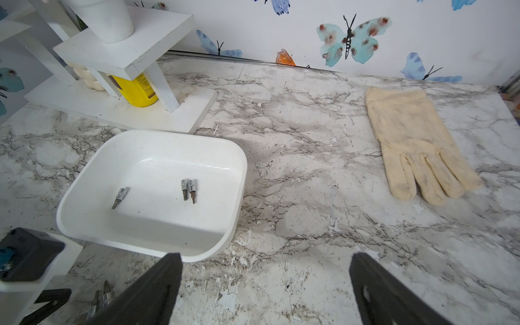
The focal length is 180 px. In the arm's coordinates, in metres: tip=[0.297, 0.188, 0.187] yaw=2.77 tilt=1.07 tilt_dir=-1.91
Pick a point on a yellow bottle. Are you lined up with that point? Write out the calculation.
Yellow bottle: at (136, 89)
Spot straight below the gripper: (269, 283)
Offset right in the image ≈ -0.257 m
Offset up in the image ≈ 0.300 m
Image right, in the arm's axes = (cos(yaw), sin(yaw)) = (cos(2.77), sin(2.77)) = (-0.932, 0.363)
Image up, in the arm's axes = (-sin(yaw), cos(yaw)) = (-0.363, -0.932)
Move = offset right * image right + offset up * image up = -0.257 * (-0.932, 0.363) + 0.300 * (-0.363, -0.932) = (0.131, -0.373) m
Target = tip + move = (0.297, 0.188) + (0.131, -0.373) = (0.428, -0.185) m
Length of the move = sqrt(0.131^2 + (-0.373)^2) = 0.395 m
Lined up (within 0.02 m)? 0.395 >= 0.02, so no
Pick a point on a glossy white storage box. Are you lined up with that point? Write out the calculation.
Glossy white storage box: at (156, 224)
Spot straight below the gripper: (269, 283)
Offset right in the image ≈ -0.177 m
Offset up in the image ≈ 0.073 m
Image right, in the arm's axes = (cos(yaw), sin(yaw)) = (cos(2.77), sin(2.77)) = (-0.932, 0.363)
Image up, in the arm's axes = (-sin(yaw), cos(yaw)) = (-0.363, -0.932)
Move = offset right * image right + offset up * image up = -0.177 * (-0.932, 0.363) + 0.073 * (-0.363, -0.932) = (0.138, -0.132) m
Target = tip + move = (0.297, 0.188) + (0.138, -0.132) = (0.435, 0.056) m
Length of the move = sqrt(0.138^2 + (-0.132)^2) = 0.191 m
Lined up (within 0.02 m)? 0.191 >= 0.02, so no
